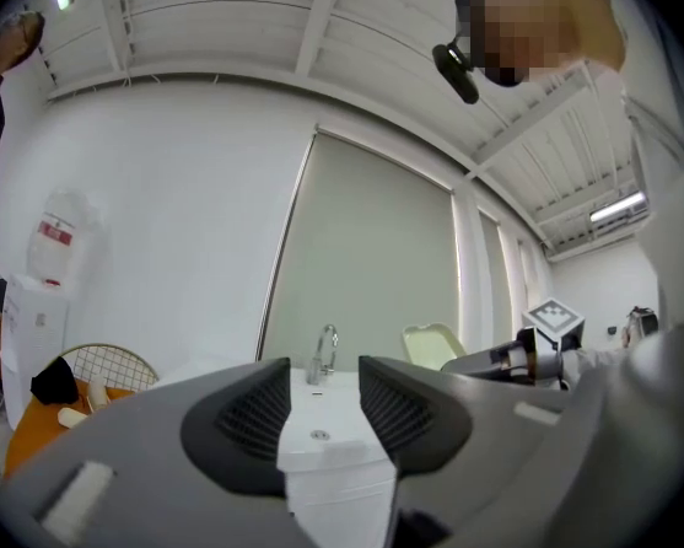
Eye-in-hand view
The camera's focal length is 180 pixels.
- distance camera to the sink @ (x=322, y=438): 32.0 centimeters.
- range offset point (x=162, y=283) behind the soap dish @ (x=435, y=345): 31.0 centimeters.
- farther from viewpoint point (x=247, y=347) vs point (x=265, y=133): Point (x=265, y=133).
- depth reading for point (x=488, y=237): 188.9 centimeters.
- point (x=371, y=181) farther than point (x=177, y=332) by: 80.2 centimeters.
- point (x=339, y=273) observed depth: 108.3 centimeters.
